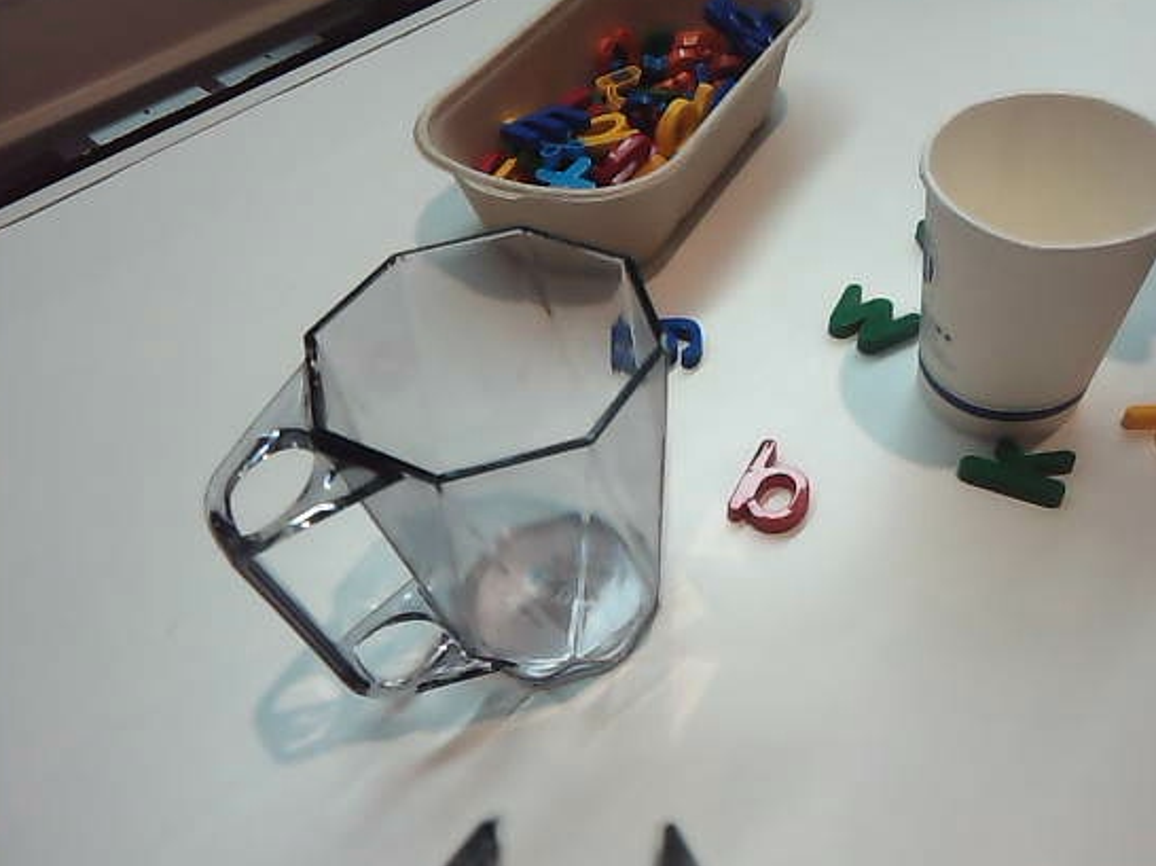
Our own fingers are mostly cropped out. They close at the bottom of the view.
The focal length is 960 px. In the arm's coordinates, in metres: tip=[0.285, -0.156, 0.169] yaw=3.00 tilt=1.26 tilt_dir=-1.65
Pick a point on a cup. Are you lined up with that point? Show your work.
Cup: at (1059, 191)
Going straight down, the gripper lands: below the picture
Gap right in the picture ≈ 0.115 m
Gap up in the picture ≈ 0.235 m
Picture right, in the arm's axes = (cos(yaw), sin(yaw)) = (cos(3.00), sin(3.00)) = (-0.990, 0.141)
Picture up, in the arm's axes = (-sin(yaw), cos(yaw)) = (-0.141, -0.990)
Move = gap right × picture right + gap up × picture up = 0.115 × (-0.990, 0.141) + 0.235 × (-0.141, -0.990) = (-0.147, -0.216) m
New position = tip + move = (0.285, -0.156) + (-0.147, -0.216) = (0.138, -0.372) m
Distance to move = √((-0.147)² + (-0.216)²) = 0.261 m
Lined up (within 0.02 m)? 0.261 ≥ 0.02, so no
